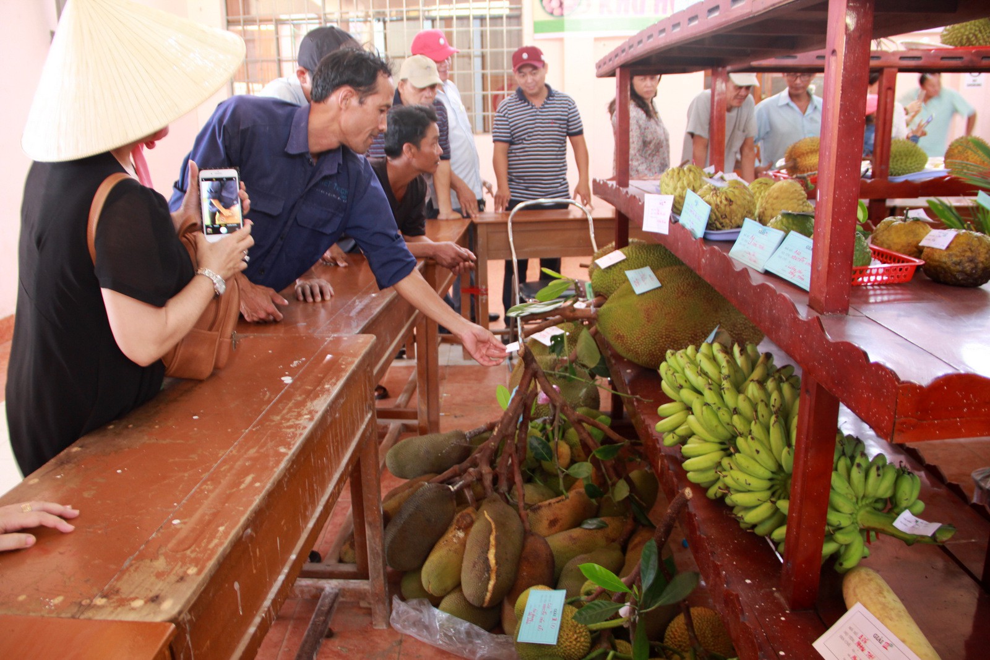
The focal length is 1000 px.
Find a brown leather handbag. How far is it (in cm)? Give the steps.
Pixel: (209, 325)
Opposite edges: (104, 180), (223, 364)
Apparent size = sqrt((223 - 104)^2 + (364 - 180)^2) = 219 px
Actual size ≈ 44.8 cm
Depth = focal length * actual size / apparent size = 1000 * 44.8 / 219 = 204.6 cm
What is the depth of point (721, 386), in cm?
204.8
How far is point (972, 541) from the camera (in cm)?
194.0
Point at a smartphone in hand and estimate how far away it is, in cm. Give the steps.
Pixel: (220, 202)
Opposite edges: (218, 169), (222, 237)
Apparent size = sqrt((222 - 218)^2 + (237 - 169)^2) = 68 px
Actual size ≈ 14.0 cm
Depth = focal length * actual size / apparent size = 1000 * 14.0 / 68 = 205.9 cm
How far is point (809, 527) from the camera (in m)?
1.63
